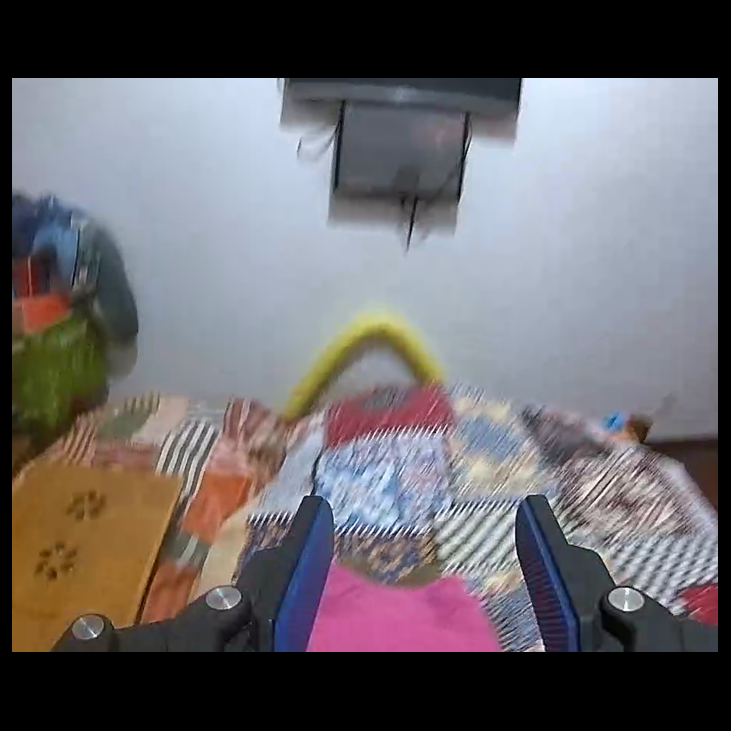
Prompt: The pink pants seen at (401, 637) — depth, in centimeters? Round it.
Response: 41

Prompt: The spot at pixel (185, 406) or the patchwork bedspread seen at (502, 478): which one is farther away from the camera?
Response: spot at pixel (185, 406)

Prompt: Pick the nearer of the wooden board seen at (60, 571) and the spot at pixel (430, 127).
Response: wooden board seen at (60, 571)

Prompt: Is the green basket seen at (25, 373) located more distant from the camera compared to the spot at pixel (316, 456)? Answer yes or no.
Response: yes

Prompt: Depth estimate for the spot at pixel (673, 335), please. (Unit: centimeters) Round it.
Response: 165

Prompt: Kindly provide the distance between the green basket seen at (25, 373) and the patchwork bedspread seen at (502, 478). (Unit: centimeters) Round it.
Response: 129

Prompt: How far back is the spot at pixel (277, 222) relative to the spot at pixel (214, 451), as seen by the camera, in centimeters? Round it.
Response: 52

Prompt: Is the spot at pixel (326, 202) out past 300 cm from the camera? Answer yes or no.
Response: no

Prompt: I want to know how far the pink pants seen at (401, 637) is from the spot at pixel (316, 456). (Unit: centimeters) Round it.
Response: 43

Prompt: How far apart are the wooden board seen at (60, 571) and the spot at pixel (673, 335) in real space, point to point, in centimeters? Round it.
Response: 208

